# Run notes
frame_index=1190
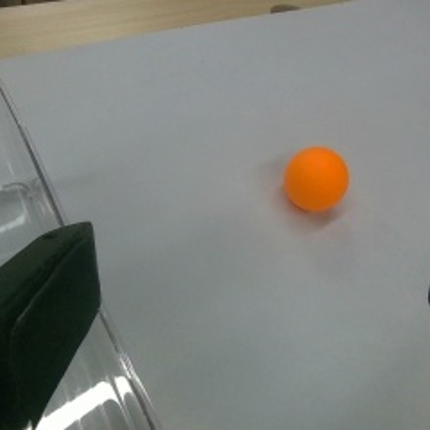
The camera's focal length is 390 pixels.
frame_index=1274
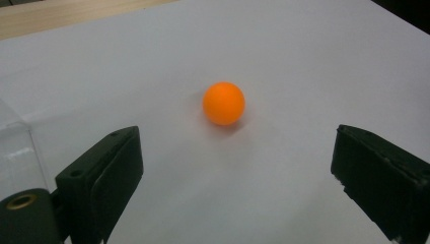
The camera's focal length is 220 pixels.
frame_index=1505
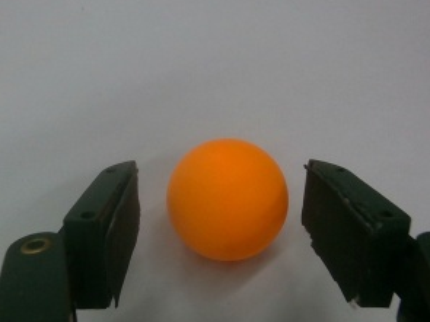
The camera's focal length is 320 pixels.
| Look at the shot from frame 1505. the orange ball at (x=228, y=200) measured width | 0.038 m. |
